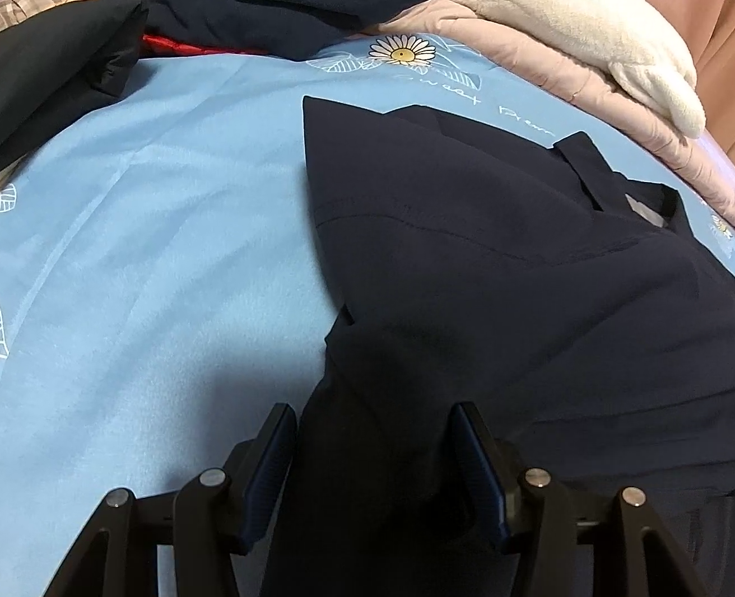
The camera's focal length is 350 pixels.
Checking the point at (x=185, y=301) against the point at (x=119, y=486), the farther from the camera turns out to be the point at (x=185, y=301).
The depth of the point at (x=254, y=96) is 230 millimetres.
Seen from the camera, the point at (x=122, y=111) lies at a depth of 205 millimetres.
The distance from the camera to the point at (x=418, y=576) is 87 millimetres.
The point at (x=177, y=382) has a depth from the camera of 115 millimetres.
